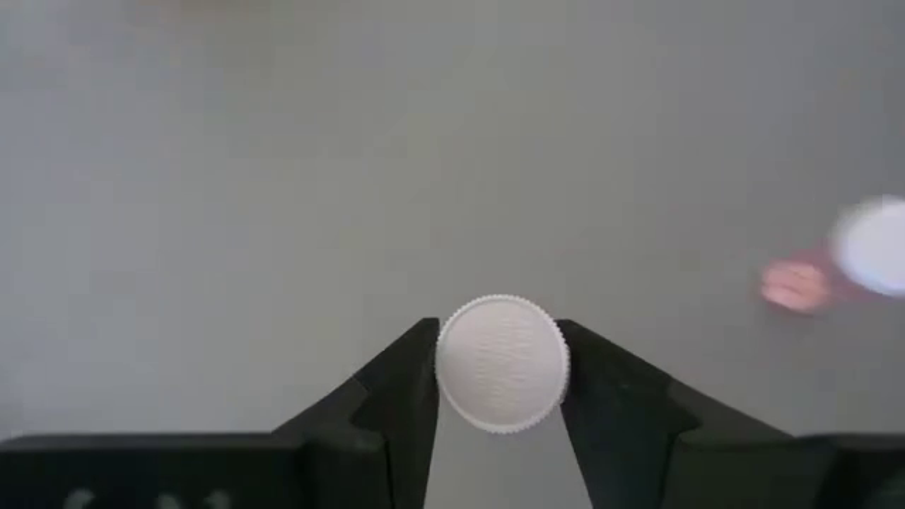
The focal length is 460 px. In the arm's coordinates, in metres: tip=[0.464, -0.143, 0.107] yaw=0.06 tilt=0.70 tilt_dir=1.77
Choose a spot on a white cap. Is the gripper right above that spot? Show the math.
White cap: at (502, 362)
Going straight down, the gripper lands at: (499, 338)
Gap right in the picture ≈ 0.002 m
Gap up in the picture ≈ -0.008 m
Picture right, in the arm's axes = (cos(yaw), sin(yaw)) = (cos(0.06), sin(0.06)) = (0.998, 0.060)
Picture up, in the arm's axes = (-sin(yaw), cos(yaw)) = (-0.060, 0.998)
Move = gap right × picture right + gap up × picture up = 0.002 × (0.998, 0.060) + (-0.008) × (-0.060, 0.998) = (0.002, -0.008) m
Target = tip + move = (0.464, -0.143) + (0.002, -0.008) = (0.466, -0.151) m
Distance to move = √(0.002² + (-0.008)²) = 0.008 m
Lined up (within 0.02 m)? 0.008 < 0.02, so yes
